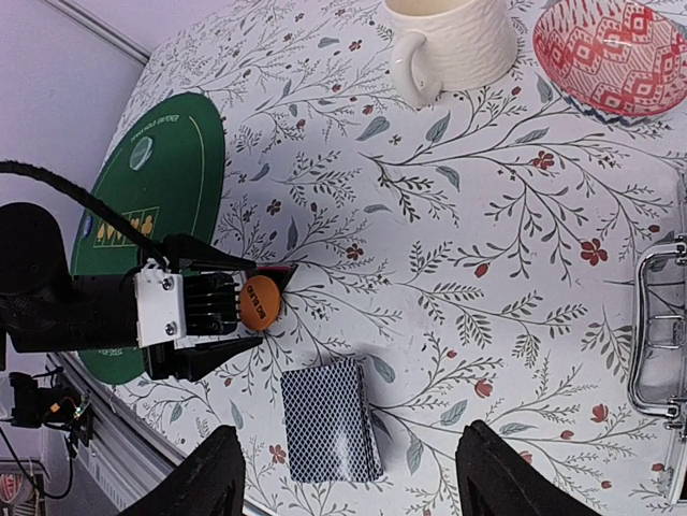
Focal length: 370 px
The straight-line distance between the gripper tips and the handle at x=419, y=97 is 0.246 m.
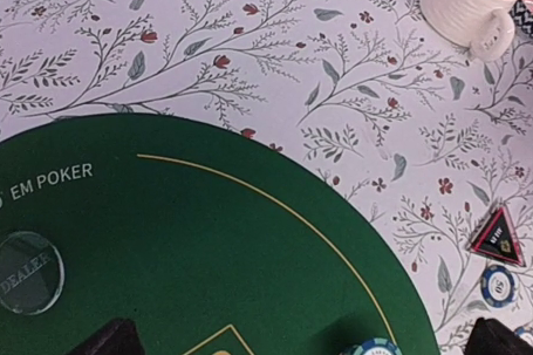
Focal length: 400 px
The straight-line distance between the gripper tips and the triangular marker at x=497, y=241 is 0.299 m.
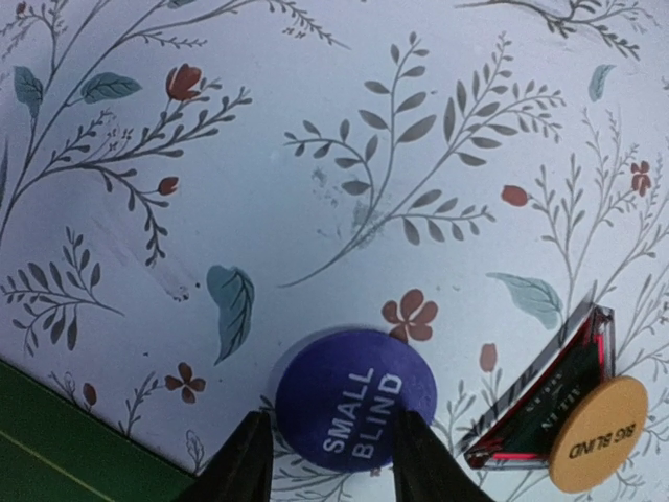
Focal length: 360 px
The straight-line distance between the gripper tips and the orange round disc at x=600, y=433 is 0.094 m.
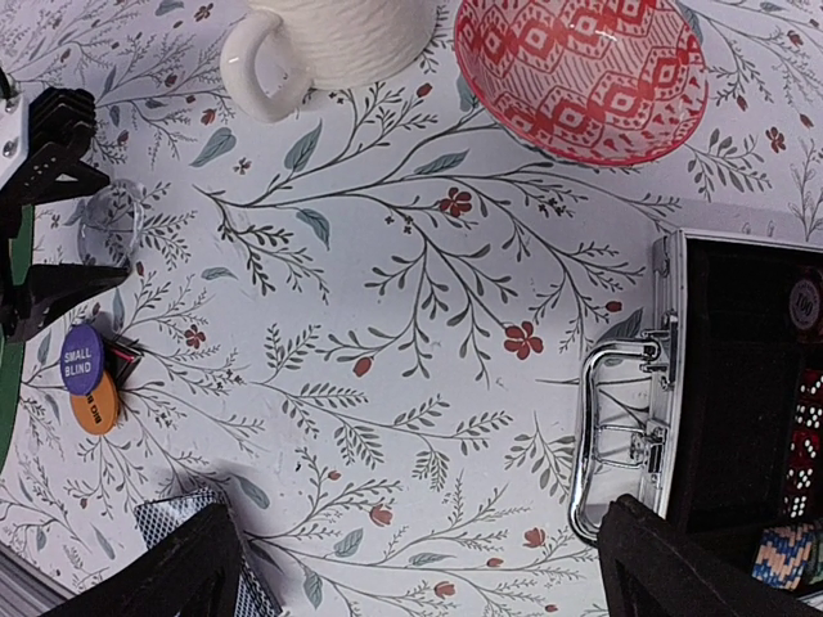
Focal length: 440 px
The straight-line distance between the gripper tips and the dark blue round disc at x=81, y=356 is 0.249 m.
